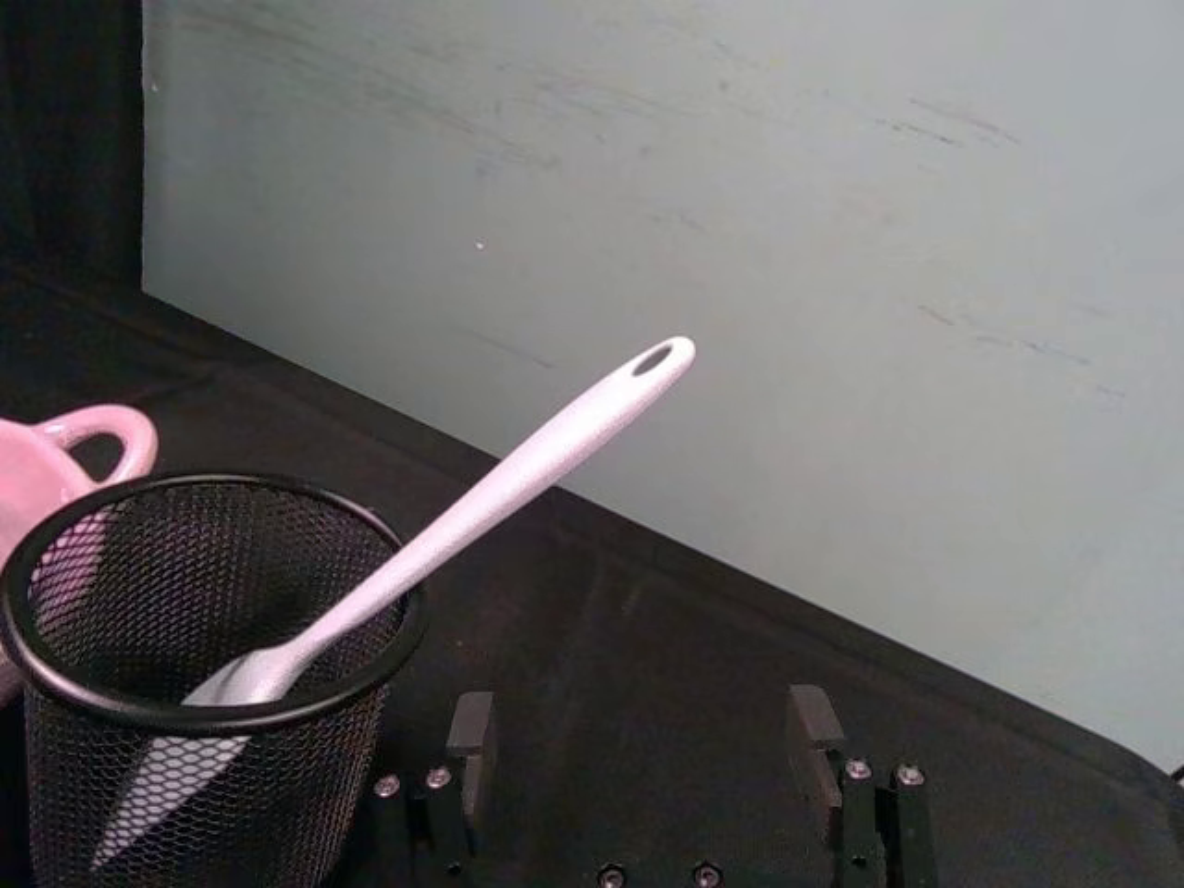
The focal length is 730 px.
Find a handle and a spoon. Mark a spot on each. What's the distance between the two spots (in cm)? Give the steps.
Handle: at (622, 396), depth ~ 18.2 cm
Spoon: at (265, 674), depth ~ 18.9 cm
Difference across the image ~ 11.7 cm
Depth difference = 18.9 - 18.2 = 0.7 cm
Total distance = sqrt(difference across the image**2 + depth difference**2) = sqrt(11.7**2 + 0.7**2) = 11.7 cm
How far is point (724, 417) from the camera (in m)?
0.735
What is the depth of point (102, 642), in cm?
19.6
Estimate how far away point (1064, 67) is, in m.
0.550
